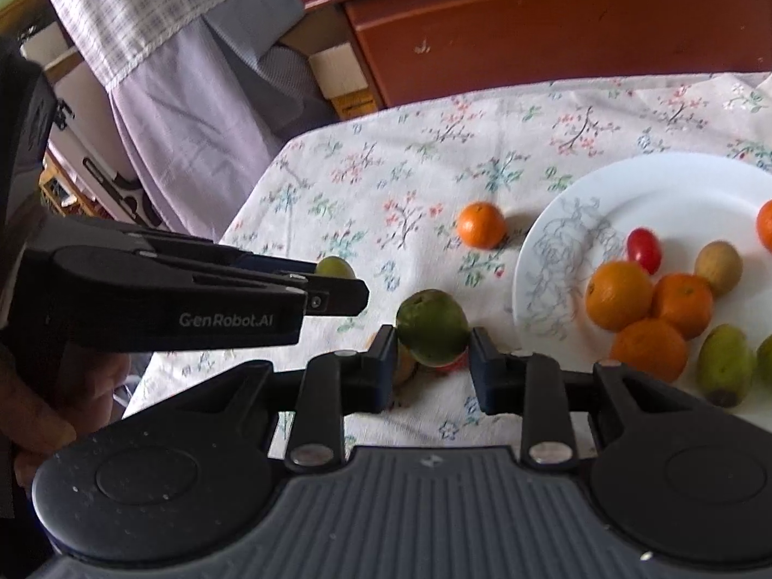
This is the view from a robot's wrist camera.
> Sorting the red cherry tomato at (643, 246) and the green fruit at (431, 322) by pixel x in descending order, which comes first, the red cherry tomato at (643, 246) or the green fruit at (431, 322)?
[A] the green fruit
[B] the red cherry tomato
[B] the red cherry tomato
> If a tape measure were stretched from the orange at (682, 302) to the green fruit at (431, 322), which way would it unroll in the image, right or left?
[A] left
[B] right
[A] left
